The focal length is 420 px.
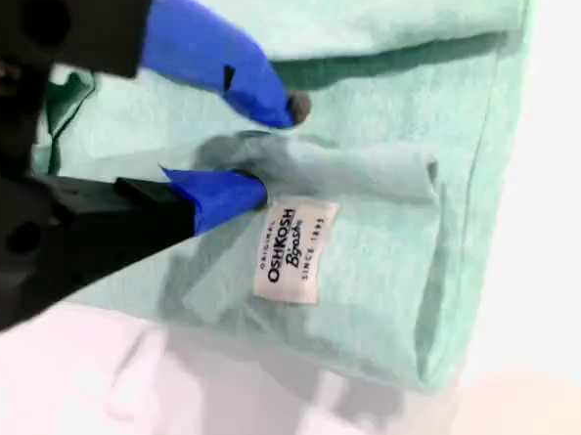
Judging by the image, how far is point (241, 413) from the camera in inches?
5.35

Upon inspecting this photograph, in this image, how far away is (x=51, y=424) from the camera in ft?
0.599

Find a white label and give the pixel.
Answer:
[296, 251]

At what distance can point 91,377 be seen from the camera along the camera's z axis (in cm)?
17.5

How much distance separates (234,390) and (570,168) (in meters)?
0.118

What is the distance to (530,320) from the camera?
0.097 m

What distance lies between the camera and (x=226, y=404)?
14.0 centimetres

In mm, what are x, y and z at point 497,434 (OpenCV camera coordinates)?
(47, 55, 99)

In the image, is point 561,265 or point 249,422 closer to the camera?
point 561,265

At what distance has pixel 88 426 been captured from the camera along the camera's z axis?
17.1 centimetres

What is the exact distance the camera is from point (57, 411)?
18.2 centimetres

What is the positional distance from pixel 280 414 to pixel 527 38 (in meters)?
0.130

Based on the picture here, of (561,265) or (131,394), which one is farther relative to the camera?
(131,394)

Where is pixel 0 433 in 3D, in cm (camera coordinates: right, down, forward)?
(-13.0, 10.7, 20.3)

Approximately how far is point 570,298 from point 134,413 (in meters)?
0.148

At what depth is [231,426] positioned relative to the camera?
0.449ft

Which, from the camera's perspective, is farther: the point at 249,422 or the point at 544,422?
the point at 249,422

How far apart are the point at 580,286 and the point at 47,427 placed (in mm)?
202
